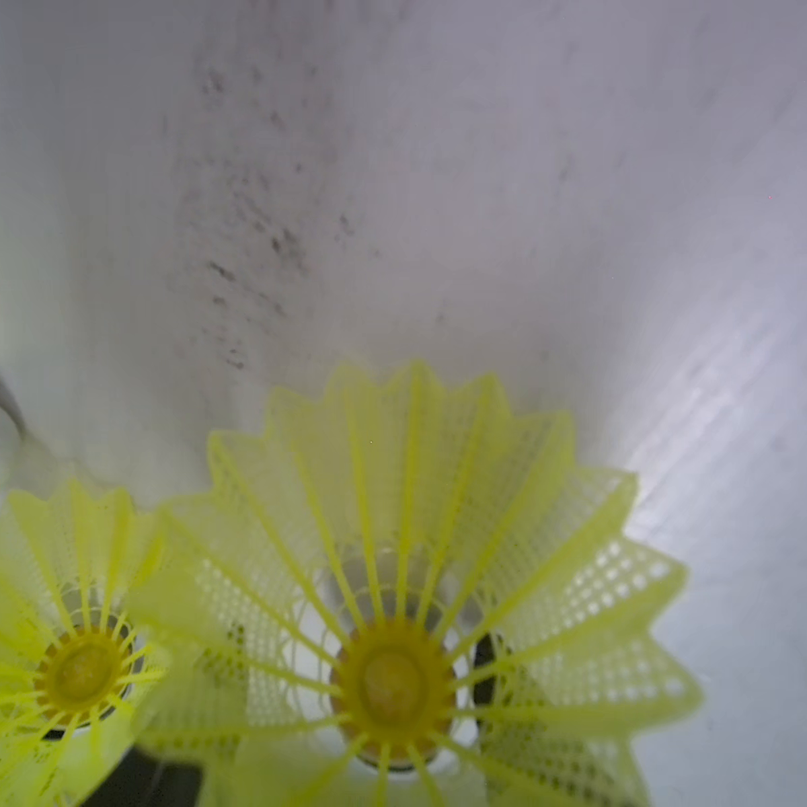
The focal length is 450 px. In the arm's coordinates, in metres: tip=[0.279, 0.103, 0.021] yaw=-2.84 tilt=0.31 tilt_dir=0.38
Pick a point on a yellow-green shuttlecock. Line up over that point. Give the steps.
Yellow-green shuttlecock: pixel (6, 665)
Spot straight below the gripper: (369, 594)
Error right in the image ≈ -0.087 m
Error up in the image ≈ -0.020 m
Image right, in the arm's axes = (cos(yaw), sin(yaw)) = (cos(-2.84), sin(-2.84)) = (-0.955, -0.297)
Image up, in the arm's axes = (-sin(yaw), cos(yaw)) = (0.297, -0.955)
Move = error right · image right + error up · image up = -0.087 · (-0.955, -0.297) + (-0.020) · (0.297, -0.955) = (0.077, 0.045) m
Target = tip + move = (0.279, 0.103) + (0.077, 0.045) = (0.356, 0.148) m
Distance to move = √(0.077² + 0.045²) = 0.089 m
Lined up before the move (within 0.02 m)? 0.089 ≥ 0.02, so no
